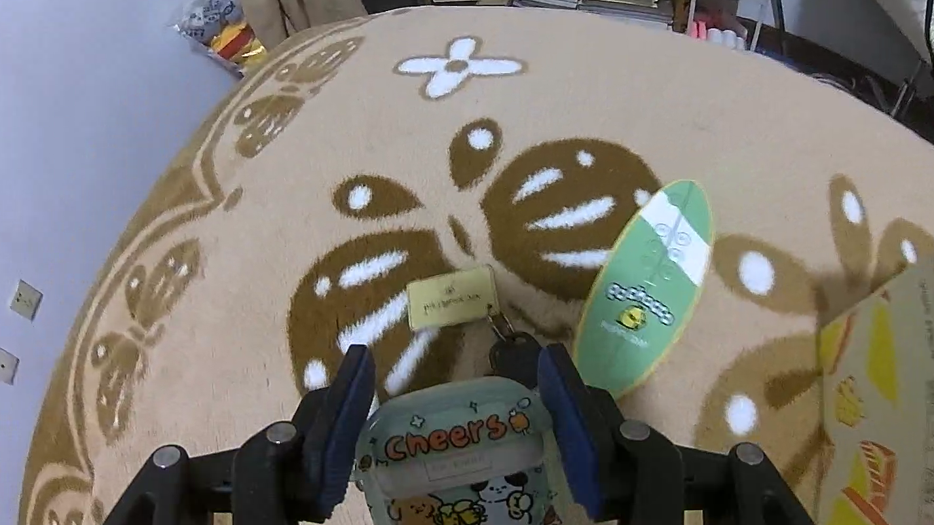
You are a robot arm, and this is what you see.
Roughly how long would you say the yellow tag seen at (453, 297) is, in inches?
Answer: It's 1.9 in long.
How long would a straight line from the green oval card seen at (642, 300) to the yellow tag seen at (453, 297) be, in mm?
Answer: It's about 104 mm.
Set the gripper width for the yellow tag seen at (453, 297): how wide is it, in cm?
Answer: Maybe 2.9 cm.
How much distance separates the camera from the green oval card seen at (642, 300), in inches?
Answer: Depth: 7.7 in.
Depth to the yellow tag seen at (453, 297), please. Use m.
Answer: The camera is 0.224 m from the yellow tag seen at (453, 297).
